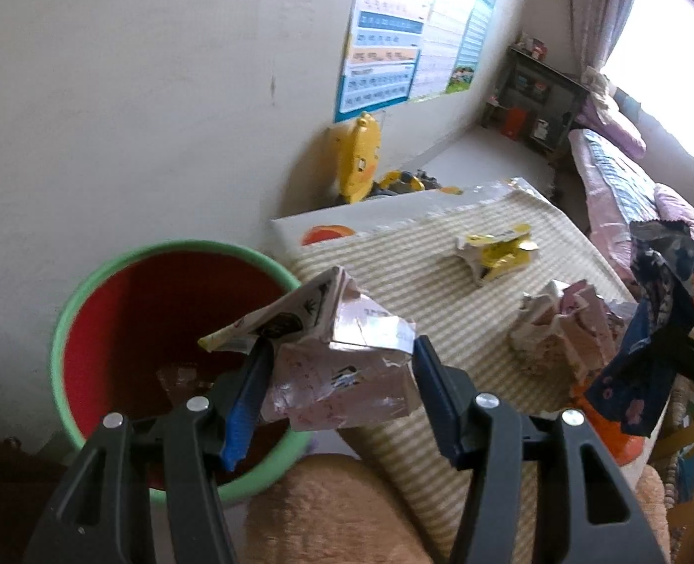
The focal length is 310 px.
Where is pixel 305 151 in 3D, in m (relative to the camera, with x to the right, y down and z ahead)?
(-0.094, -0.292, 0.643)

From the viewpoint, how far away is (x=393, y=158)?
1.062 metres

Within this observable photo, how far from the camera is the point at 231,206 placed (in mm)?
559

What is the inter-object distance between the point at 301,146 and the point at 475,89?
1.446m

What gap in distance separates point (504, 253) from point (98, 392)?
1.578ft

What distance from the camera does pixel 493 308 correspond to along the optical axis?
32.1 cm

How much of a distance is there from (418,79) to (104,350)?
3.553 ft

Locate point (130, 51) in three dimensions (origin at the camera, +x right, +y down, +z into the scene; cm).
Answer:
(-25.9, -27.0, 21.4)

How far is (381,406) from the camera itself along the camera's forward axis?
12.1 centimetres

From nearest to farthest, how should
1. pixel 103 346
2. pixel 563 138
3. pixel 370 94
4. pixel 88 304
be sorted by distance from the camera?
pixel 88 304, pixel 103 346, pixel 370 94, pixel 563 138

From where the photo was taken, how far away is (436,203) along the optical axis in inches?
16.88

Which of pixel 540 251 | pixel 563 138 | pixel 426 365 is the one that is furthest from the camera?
pixel 563 138

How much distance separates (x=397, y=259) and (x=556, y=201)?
1.523 m

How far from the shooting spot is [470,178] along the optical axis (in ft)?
4.661

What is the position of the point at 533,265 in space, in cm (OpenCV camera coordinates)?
(26.8, -2.1, 38.3)

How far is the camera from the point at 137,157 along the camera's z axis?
328 mm

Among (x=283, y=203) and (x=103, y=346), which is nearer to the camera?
(x=103, y=346)

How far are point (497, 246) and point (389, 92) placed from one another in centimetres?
66.1

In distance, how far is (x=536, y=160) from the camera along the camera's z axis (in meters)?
1.864

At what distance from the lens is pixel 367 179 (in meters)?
0.796

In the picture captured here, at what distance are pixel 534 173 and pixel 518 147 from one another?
0.400 meters

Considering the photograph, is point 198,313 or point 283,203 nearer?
point 198,313

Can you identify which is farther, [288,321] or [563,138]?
[563,138]
